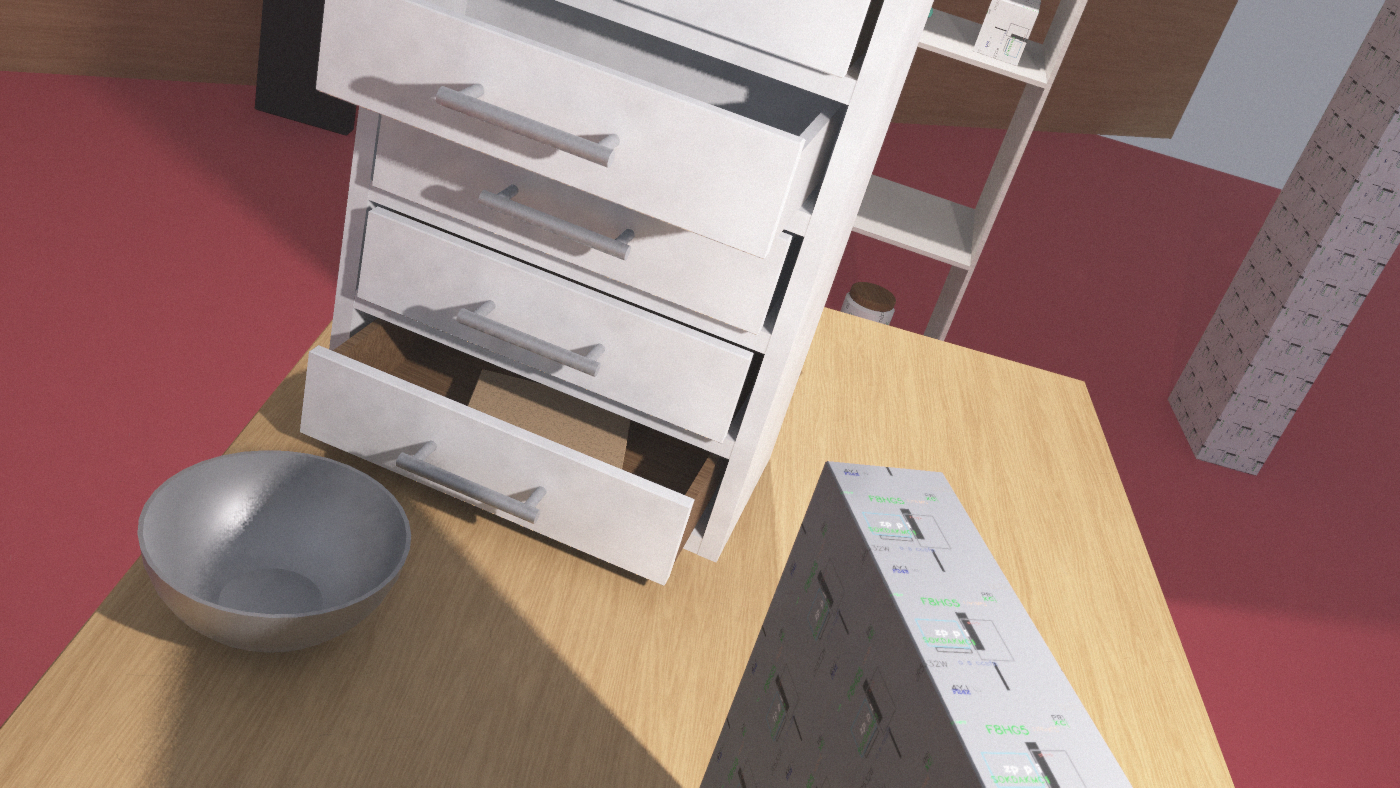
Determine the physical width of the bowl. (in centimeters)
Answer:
16.1 cm
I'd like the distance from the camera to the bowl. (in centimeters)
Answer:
83.0 cm
